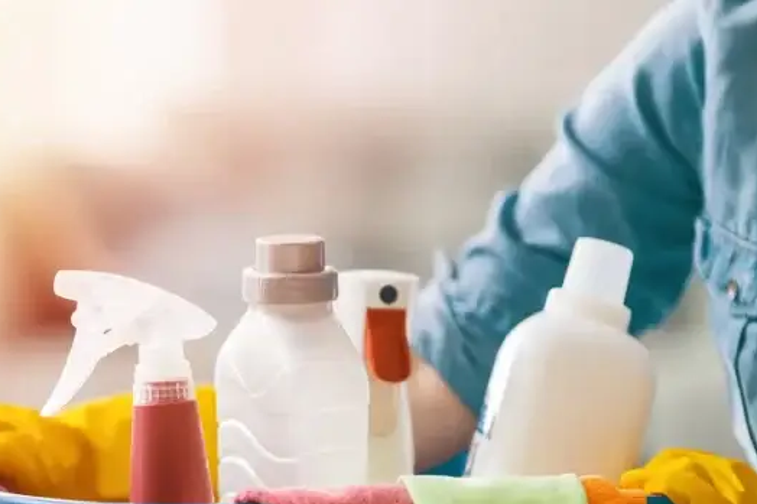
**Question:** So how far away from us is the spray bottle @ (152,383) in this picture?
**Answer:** 122 cm.

